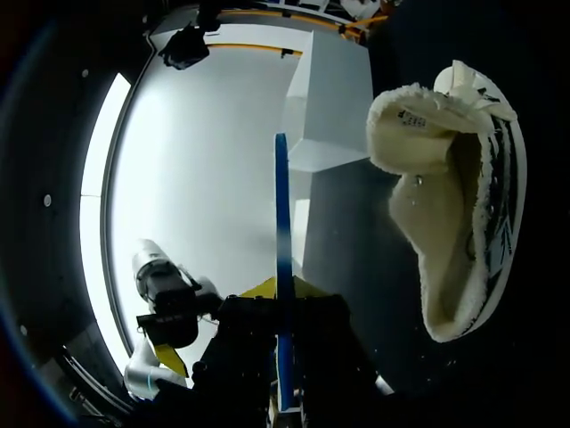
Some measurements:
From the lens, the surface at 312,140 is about 0.30m away.
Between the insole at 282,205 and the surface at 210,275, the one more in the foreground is the insole at 282,205.
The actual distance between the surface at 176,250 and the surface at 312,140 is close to 1.60m.
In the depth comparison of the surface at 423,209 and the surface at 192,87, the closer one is the surface at 423,209.
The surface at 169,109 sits 1.35m from the camera.
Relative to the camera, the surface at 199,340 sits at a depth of 1.40m.
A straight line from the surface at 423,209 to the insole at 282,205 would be 0.11m long.
